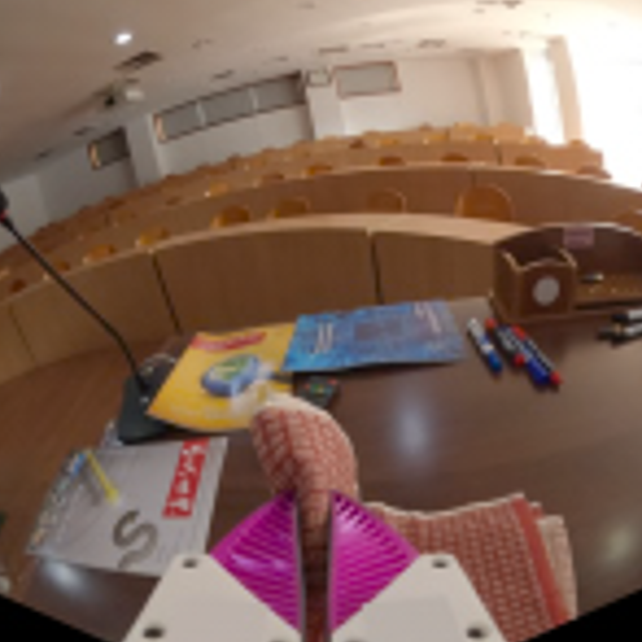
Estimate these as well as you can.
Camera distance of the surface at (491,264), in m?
Approximately 1.450 m.
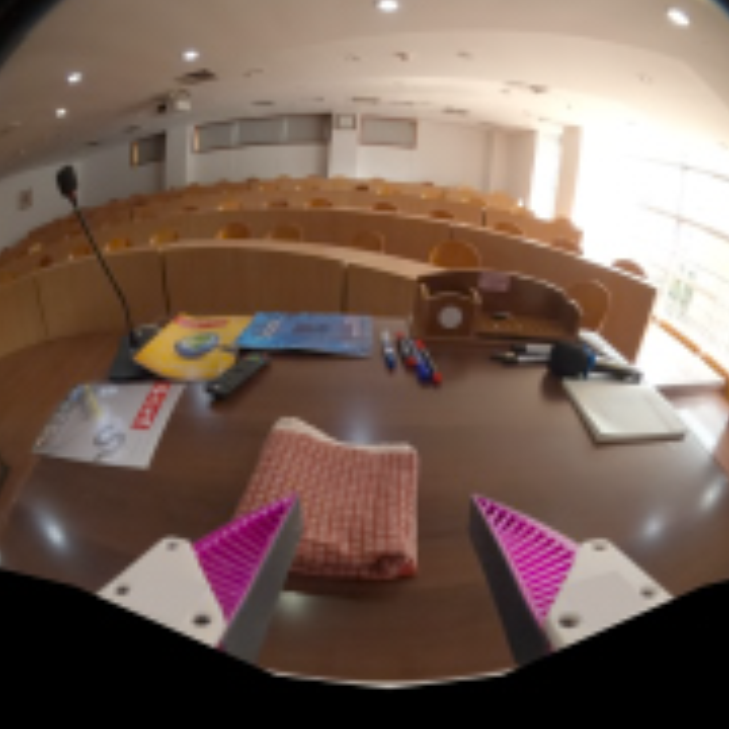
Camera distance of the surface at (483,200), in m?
Approximately 4.614 m.
